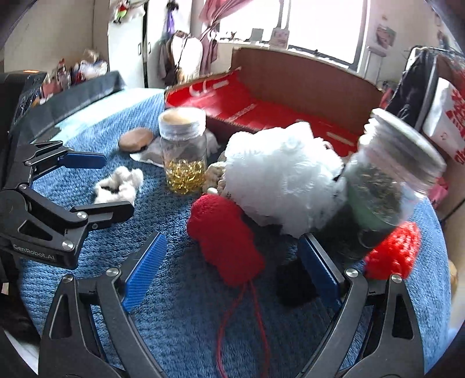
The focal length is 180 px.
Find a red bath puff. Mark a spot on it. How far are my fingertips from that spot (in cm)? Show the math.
Where the fingertips would meet: pixel (231, 235), depth ≈ 12.9 cm
Red bath puff: pixel (215, 223), depth ≈ 12.5 cm
Forward = object depth - fingertip depth = 12.5 - 12.9 = -0.4 cm
Right of the fingertips ≈ -1.2 cm
Down from the fingertips ≈ -1.0 cm
Distance = √(forward² + right² + down²) = √((-0.4)² + (-1.2)² + (-1.0)²) = 1.6 cm
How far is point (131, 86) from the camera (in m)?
1.314
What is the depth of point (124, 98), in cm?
43.5
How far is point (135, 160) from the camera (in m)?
0.208
